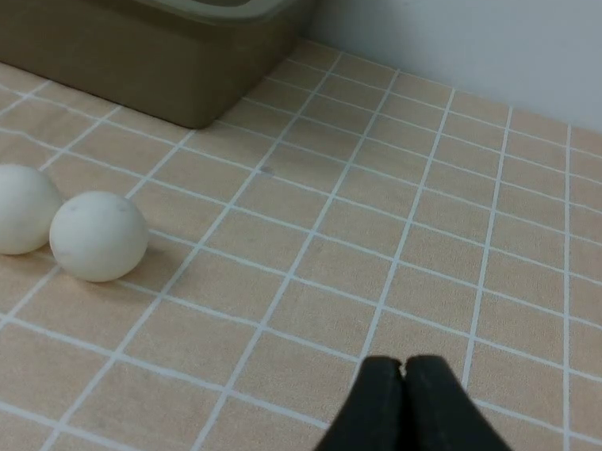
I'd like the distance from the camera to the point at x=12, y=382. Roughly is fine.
roughly 0.29 m
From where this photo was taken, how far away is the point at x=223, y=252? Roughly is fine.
roughly 0.37 m
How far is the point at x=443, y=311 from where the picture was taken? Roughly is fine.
roughly 0.37 m
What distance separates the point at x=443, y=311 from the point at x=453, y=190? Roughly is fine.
roughly 0.12 m
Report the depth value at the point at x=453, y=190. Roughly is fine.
roughly 0.46 m
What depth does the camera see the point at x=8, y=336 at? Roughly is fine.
roughly 0.31 m
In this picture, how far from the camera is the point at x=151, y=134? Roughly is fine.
roughly 0.44 m
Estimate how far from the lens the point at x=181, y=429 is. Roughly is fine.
roughly 0.28 m
